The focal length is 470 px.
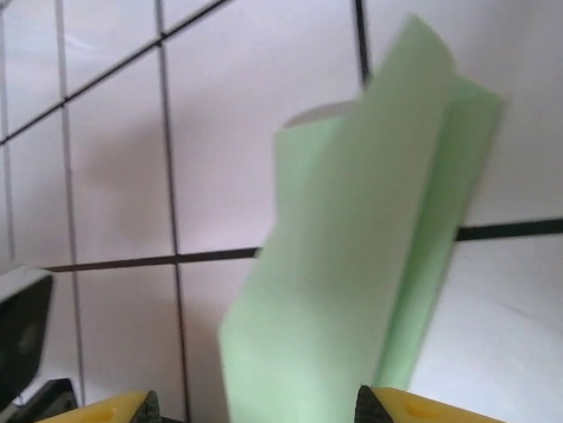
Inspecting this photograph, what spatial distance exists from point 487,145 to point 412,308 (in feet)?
0.158

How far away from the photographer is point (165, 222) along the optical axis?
0.211 m

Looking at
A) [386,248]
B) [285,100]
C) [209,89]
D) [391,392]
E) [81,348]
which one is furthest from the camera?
[81,348]

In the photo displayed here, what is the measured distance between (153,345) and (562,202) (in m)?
0.175

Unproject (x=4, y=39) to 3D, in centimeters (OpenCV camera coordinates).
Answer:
(-20.8, -12.9, 34.3)

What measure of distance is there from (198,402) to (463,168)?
142mm

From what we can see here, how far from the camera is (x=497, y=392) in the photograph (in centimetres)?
12.0

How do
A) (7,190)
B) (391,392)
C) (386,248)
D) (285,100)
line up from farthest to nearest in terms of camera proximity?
(7,190) > (285,100) > (386,248) > (391,392)

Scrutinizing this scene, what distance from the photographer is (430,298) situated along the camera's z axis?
13.2 cm

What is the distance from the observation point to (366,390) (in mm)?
88

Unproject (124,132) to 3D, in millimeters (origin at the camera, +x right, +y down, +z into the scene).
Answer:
(-80, -40, 234)

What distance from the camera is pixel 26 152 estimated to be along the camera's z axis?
315 mm

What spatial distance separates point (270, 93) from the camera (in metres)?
0.172

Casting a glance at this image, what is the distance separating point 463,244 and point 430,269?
11 mm

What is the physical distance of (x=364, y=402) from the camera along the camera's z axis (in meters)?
0.087

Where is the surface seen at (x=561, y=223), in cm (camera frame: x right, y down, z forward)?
(6.5, 0.3, 11.3)

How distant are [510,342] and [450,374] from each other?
0.018 meters

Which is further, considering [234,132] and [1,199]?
[1,199]

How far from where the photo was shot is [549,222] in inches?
4.53

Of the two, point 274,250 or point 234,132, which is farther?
point 234,132

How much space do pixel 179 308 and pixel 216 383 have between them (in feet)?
0.121

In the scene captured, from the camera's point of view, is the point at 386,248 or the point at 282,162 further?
the point at 282,162

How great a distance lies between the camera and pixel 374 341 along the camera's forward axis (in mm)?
137
